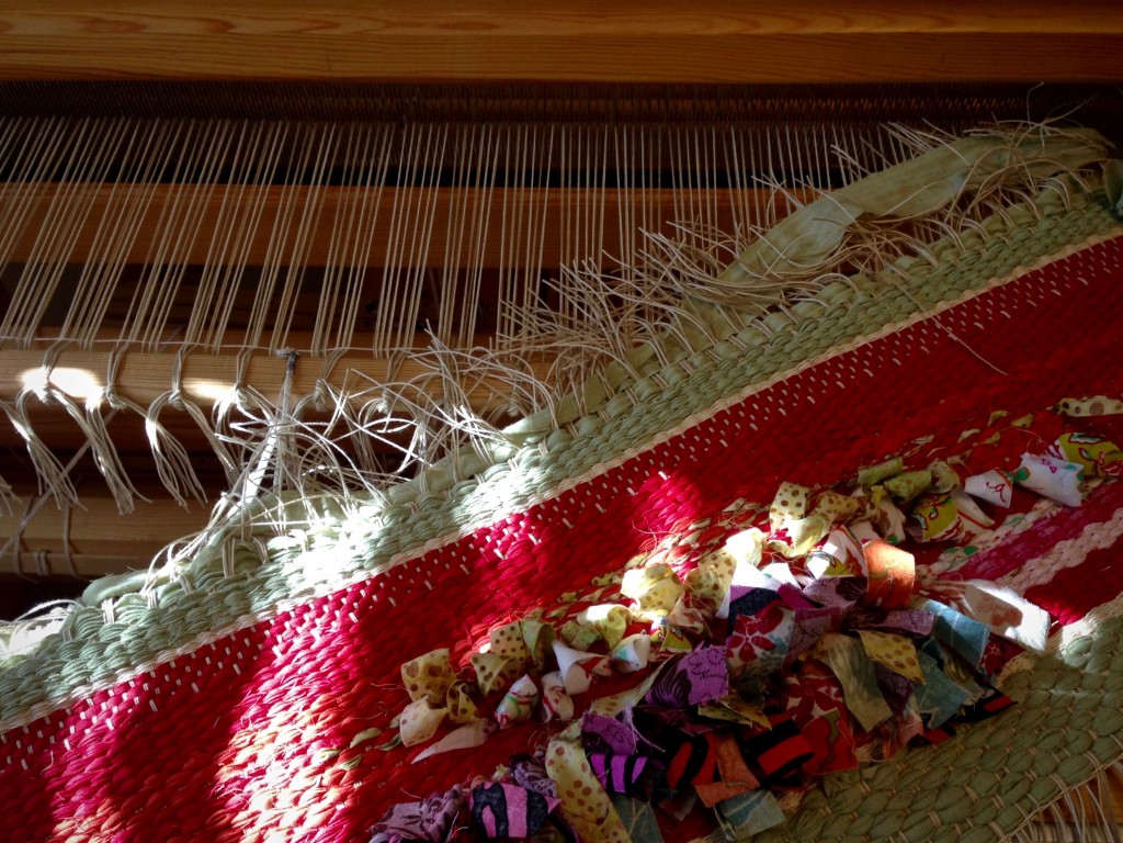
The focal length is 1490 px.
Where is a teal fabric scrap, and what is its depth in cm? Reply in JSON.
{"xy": [937, 693], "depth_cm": 79.0}
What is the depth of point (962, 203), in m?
0.988
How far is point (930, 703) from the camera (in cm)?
78.9
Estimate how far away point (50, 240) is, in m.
1.019
